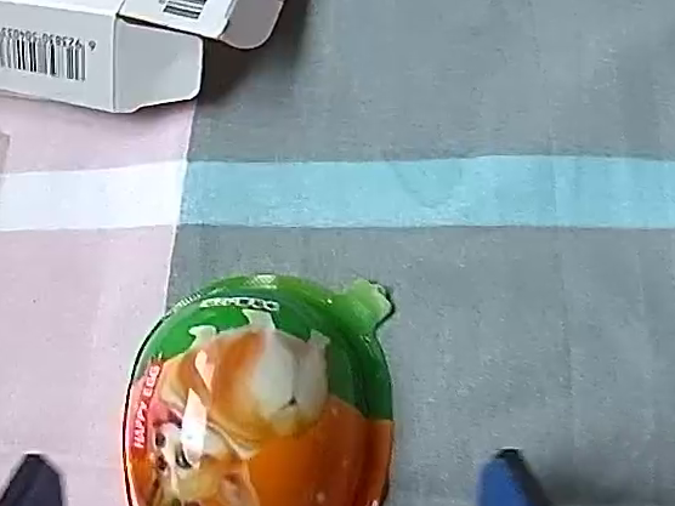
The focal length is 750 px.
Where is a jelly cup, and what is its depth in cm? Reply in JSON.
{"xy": [255, 456], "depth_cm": 12.1}
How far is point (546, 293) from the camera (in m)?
0.140
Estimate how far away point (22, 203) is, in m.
0.175
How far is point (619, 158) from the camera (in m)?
0.144
